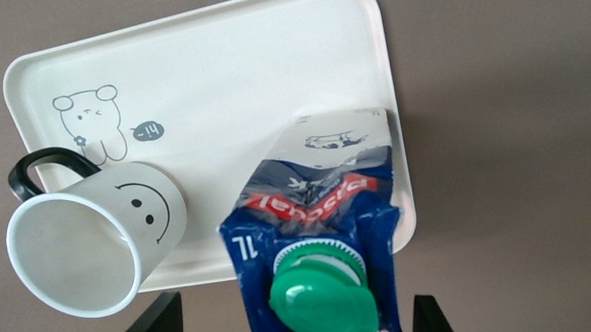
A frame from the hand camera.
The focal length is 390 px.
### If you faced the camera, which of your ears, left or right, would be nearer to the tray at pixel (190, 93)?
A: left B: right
B

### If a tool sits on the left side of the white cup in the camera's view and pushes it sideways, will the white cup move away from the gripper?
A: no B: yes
A

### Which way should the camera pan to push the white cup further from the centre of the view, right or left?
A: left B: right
B

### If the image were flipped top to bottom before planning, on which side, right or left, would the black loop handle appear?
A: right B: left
B

